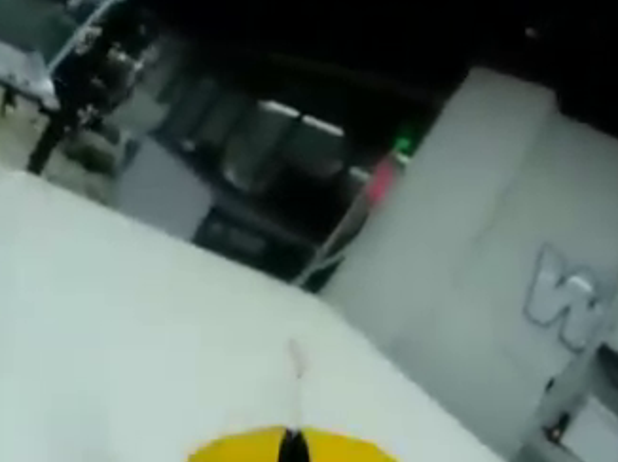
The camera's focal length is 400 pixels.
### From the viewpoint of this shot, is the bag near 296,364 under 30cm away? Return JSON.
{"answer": false}

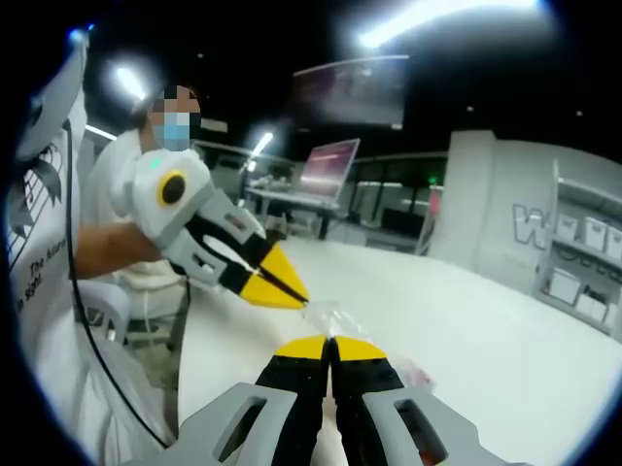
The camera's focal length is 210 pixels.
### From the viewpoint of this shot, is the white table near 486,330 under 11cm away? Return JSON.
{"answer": false}

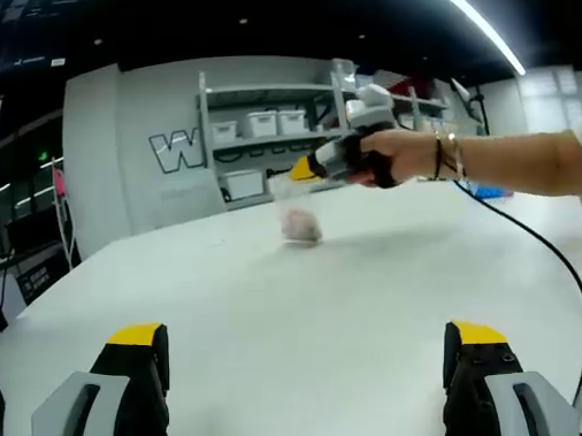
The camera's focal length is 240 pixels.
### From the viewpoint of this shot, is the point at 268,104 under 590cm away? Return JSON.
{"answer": true}

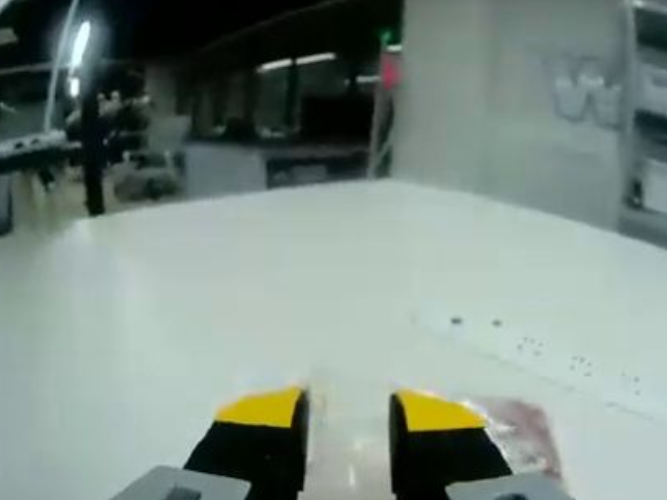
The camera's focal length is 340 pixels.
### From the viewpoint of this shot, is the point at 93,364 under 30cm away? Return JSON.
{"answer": true}

